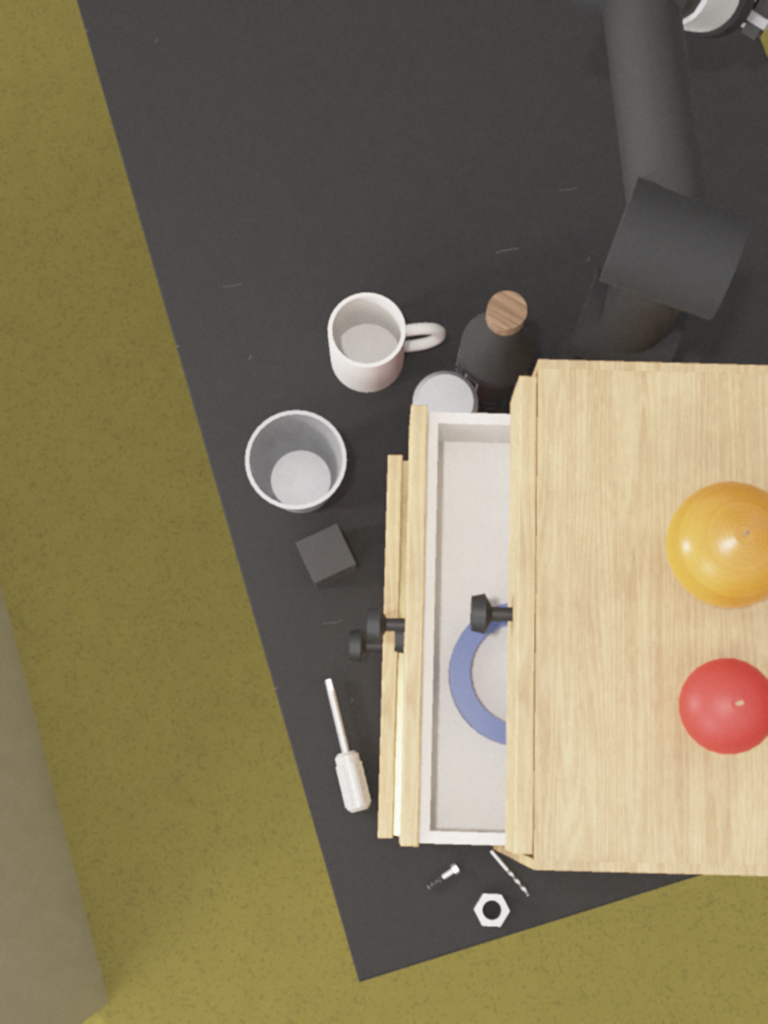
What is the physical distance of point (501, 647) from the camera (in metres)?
1.149

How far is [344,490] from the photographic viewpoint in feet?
4.438

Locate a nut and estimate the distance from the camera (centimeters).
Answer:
[502,913], 127.4 centimeters

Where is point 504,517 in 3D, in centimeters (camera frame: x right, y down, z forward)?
(9.3, 0.4, 116.7)

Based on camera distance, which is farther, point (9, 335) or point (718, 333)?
point (9, 335)

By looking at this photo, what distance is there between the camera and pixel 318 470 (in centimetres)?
135.2

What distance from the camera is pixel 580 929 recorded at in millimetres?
1986

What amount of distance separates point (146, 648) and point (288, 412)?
0.854 m

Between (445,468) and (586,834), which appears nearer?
(586,834)

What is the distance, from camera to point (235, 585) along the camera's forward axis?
2066mm

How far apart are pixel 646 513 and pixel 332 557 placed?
0.376 metres

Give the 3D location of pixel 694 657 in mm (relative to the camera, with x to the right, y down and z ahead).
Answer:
(200, 94, 981)

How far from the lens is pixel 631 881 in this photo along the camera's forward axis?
4.241 feet

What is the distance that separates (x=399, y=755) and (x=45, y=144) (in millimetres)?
1286

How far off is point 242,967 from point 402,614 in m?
0.896

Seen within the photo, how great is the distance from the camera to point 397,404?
4.485 feet

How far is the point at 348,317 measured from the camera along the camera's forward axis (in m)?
1.341

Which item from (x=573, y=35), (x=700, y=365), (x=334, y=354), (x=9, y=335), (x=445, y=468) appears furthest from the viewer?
(x=9, y=335)

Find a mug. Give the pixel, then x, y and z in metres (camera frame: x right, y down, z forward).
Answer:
(373, 340), at (-0.009, -0.155, 1.374)
